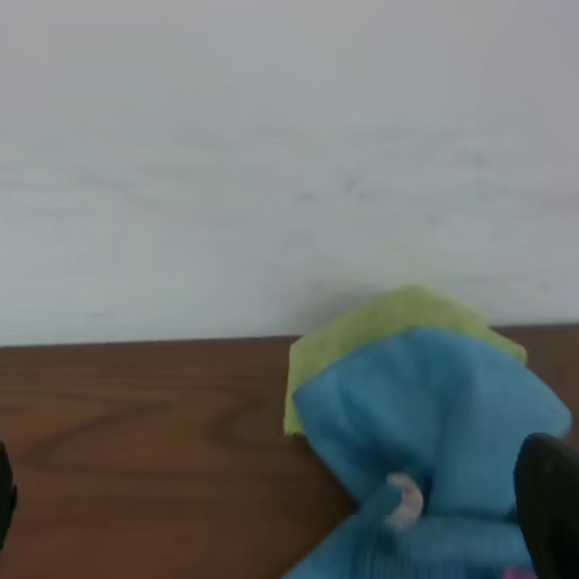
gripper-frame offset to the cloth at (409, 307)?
Measured from the fingertips in the end effector's frame, the cloth at (409, 307) lies 11.7 cm to the right, 11.1 cm down and 29.0 cm forward.
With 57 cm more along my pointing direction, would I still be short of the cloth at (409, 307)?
no
